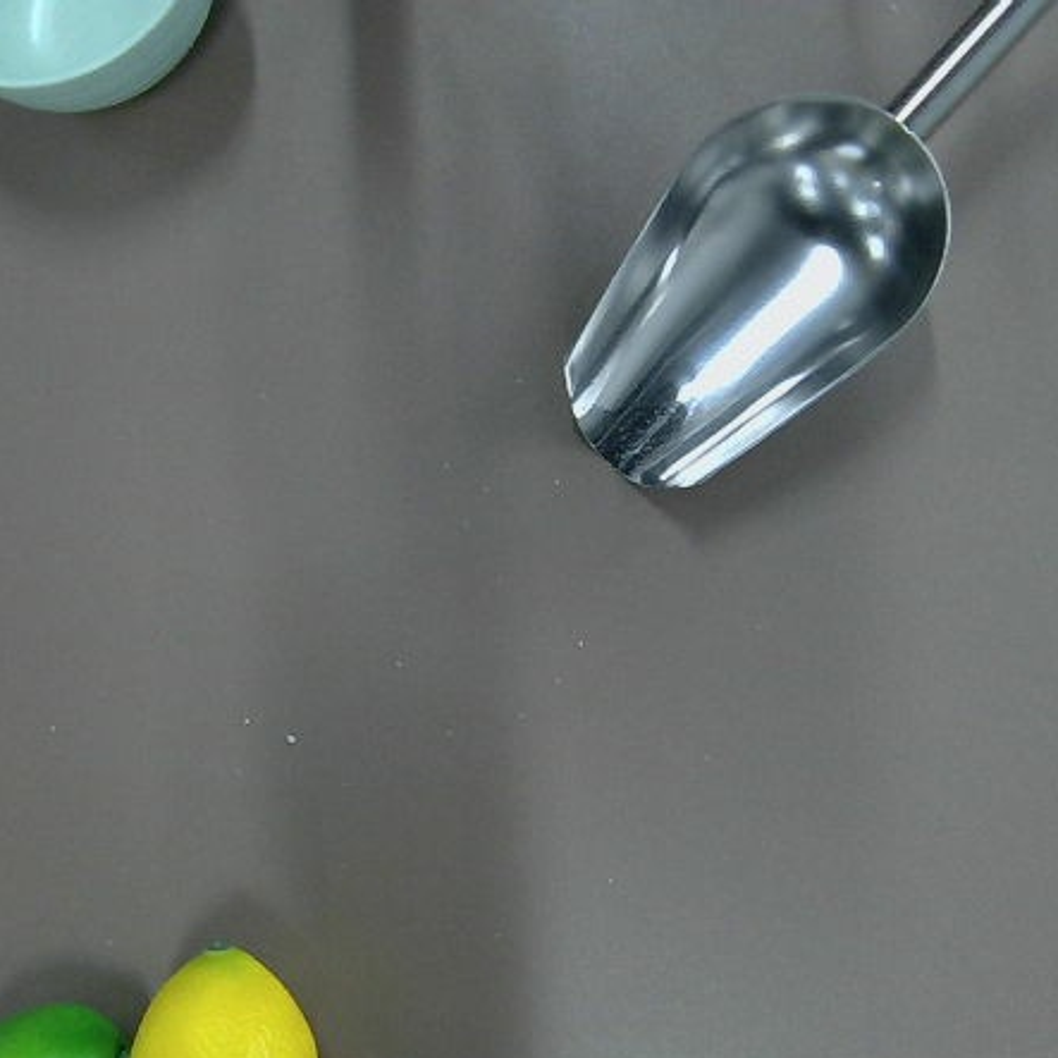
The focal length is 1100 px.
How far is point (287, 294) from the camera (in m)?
0.46
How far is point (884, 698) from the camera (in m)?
0.40
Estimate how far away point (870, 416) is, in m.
0.41
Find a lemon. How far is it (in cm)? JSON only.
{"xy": [225, 1052], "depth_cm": 36.8}
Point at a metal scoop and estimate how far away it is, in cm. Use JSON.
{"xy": [794, 244], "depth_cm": 40.4}
